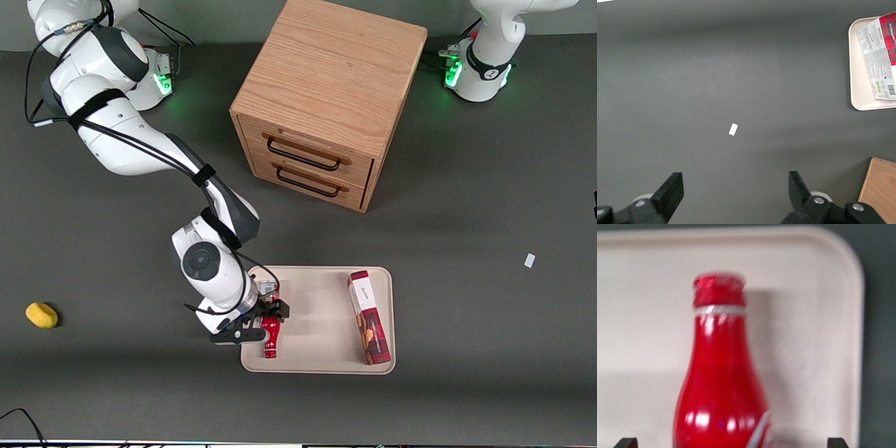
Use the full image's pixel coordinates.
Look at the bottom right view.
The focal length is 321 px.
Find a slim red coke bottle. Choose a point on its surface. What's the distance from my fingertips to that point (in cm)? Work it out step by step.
Where the fingertips would meet: at (729, 443), depth ≈ 15.5 cm
Slim red coke bottle: at (721, 417), depth ≈ 16.5 cm
Forward = object depth - fingertip depth = 16.5 - 15.5 = 1.0 cm
Right of the fingertips ≈ -0.4 cm
Down from the fingertips ≈ -1.0 cm
Total distance = √(forward² + right² + down²) = √(1.0² + (-0.4)² + (-1.0)²) = 1.5 cm
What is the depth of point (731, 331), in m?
0.18
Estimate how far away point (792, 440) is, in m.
0.20
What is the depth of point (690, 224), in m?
0.22
